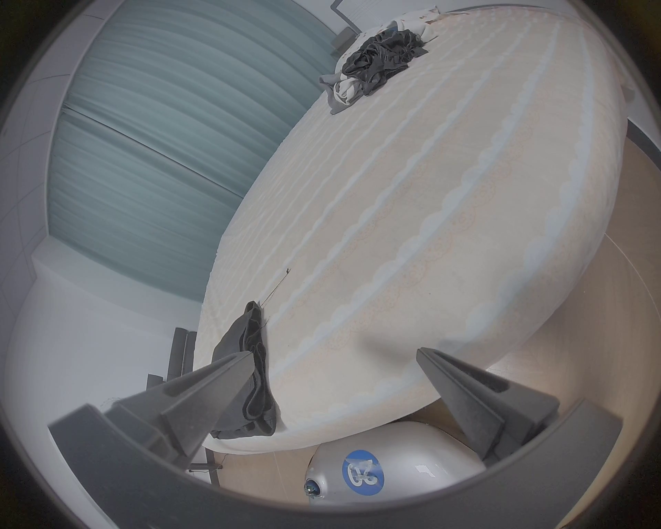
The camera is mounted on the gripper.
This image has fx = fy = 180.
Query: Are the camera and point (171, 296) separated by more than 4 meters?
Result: No
